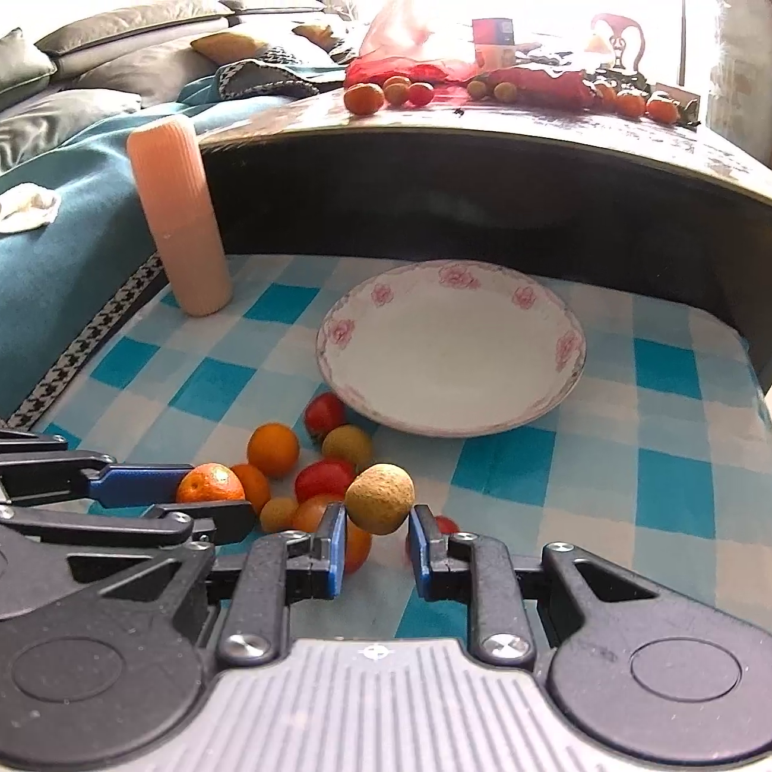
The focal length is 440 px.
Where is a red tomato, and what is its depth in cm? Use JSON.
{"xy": [324, 414], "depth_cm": 26.9}
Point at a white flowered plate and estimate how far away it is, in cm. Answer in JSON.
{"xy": [439, 347], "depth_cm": 31.7}
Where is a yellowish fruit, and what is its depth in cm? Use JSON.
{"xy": [380, 497], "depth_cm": 13.8}
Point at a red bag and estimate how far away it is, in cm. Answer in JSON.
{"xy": [420, 41], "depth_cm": 54.2}
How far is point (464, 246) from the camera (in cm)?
36.6
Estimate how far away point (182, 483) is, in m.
0.177
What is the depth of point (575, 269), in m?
0.340
